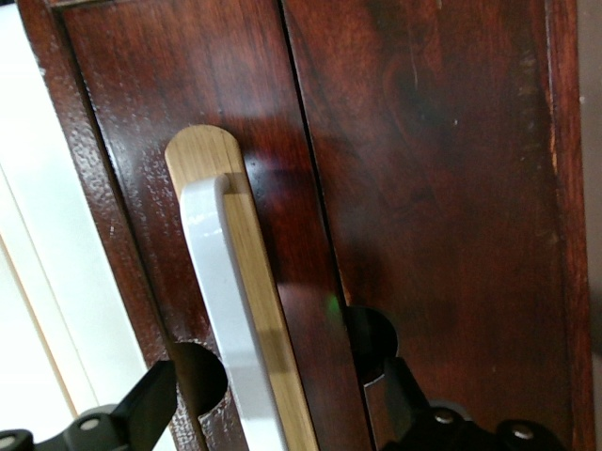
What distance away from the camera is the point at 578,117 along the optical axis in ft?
0.50

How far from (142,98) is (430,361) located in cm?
17.1

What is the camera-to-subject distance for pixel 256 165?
5.93 inches

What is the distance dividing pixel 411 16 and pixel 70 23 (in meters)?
0.13

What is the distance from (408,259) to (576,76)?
0.329 ft

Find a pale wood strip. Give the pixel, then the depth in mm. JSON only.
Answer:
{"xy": [268, 310], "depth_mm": 161}

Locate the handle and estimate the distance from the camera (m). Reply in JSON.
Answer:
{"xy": [221, 310], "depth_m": 0.129}

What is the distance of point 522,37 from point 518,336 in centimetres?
13.1

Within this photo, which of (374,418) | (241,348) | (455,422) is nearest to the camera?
(455,422)

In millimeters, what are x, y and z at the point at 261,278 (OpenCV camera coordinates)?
(-18, 21, 157)

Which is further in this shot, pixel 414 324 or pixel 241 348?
pixel 414 324

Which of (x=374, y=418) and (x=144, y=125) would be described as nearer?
(x=144, y=125)

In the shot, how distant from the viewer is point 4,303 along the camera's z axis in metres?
0.16

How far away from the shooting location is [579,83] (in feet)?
0.49

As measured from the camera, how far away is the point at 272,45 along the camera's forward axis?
14.2 cm

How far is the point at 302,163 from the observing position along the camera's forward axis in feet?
0.49

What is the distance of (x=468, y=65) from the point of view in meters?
0.14

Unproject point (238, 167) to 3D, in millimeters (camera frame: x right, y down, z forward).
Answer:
(-26, -26, 147)

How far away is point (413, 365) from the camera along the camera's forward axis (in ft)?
0.56
